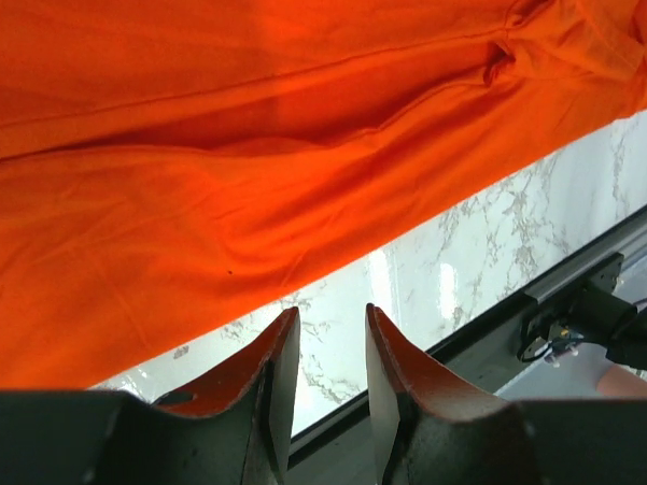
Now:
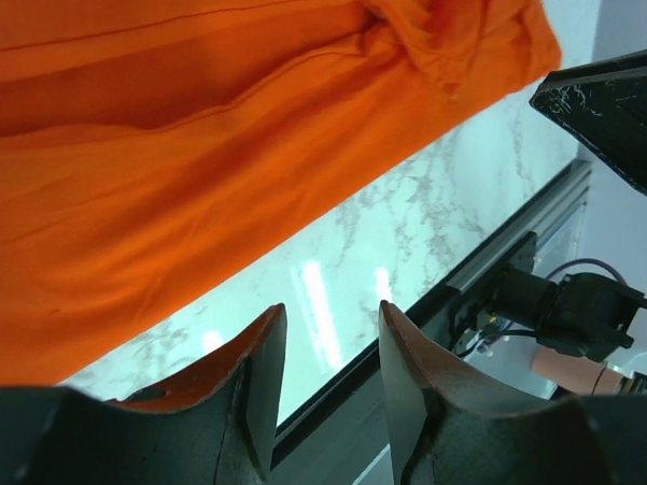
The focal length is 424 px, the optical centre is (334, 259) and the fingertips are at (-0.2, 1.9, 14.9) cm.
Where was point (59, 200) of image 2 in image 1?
[249, 191]
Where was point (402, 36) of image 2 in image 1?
[523, 68]
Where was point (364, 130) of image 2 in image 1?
[476, 149]
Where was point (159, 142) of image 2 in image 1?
[321, 154]
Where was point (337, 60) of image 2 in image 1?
[465, 90]
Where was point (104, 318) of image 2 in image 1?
[259, 283]
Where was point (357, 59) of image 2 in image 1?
[482, 89]
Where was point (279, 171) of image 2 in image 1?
[402, 180]
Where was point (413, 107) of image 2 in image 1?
[523, 130]
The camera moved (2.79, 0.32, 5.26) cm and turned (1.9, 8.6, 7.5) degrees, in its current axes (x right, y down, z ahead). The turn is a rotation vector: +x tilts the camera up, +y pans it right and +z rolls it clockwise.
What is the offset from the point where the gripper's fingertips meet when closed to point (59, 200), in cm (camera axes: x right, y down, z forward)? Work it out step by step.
Match in image 1: (249, 191)
Lens distortion: small
Corrected for the turn = (249, 191) rotated by (-1.9, -8.6, -7.5) degrees = (173, 219)
Disparity in x = 173 − 59 = 114 px
Pixels from centre = 173 − 334 = -161 px
Depth = (focal length × move right − pixels from centre × move ahead) ÷ disparity = (424 × 2.79 − (-161) × 5.26) ÷ 114 = (1182.96 − (-846.86)) ÷ 114 = 2029.82 ÷ 114 = 17.8 cm
Right of the camera ≈ -11.7 cm
Down from the camera ≈ -2.5 cm
Offset = (right, down, depth) − fingertips = (-11.7, -2.5, 17.8) − (-0.2, 1.9, 14.9) = (-11.5, -4.4, 2.9) cm
Between the fingers? no
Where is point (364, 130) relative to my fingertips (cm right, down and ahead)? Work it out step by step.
Match in image 1: (476, 149)
Lens distortion: small
Corrected for the turn = (476, 149) rotated by (-1.9, -8.6, -7.5) degrees = (394, 155)
Disparity in x = 394 − 364 = 30 px
Pixels from centre = 394 − 334 = 60 px
Depth = (focal length × move right − pixels from centre × move ahead) ÷ disparity = (424 × 2.79 − 60 × 5.26) ÷ 30 = (1182.96 − 315.6) ÷ 30 = 867.36 ÷ 30 = 28.9 cm
Right of the camera = (x − centre x) × depth ÷ focal length = (364 − 334) × 28.9 ÷ 424 = 2.0 cm
Down from the camera = (y − centre y) × depth ÷ focal length = (130 − 259) × 28.9 ÷ 424 = -8.8 cm
Offset = (right, down, depth) − fingertips = (2.0, -8.8, 28.9) − (-0.2, 1.9, 14.9) = (2.2, -10.7, 14.0) cm
Between the fingers? no
